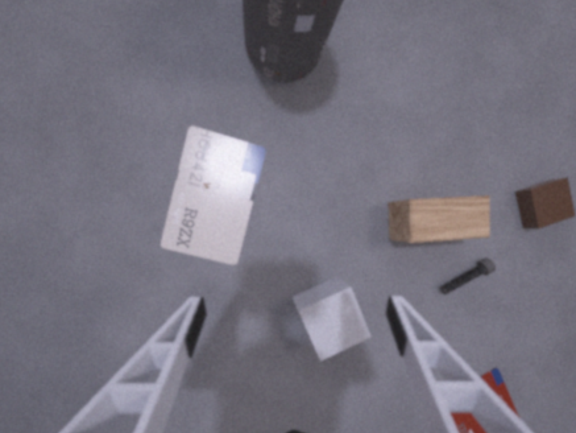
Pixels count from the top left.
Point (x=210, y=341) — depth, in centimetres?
23.2cm.

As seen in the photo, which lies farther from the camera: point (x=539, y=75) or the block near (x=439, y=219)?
Point (x=539, y=75).

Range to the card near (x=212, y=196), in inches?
9.2in.

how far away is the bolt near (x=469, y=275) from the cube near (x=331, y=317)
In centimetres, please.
12.0cm.

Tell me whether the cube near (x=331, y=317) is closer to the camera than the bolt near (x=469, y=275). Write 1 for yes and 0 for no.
1

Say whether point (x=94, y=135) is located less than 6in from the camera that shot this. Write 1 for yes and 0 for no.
0

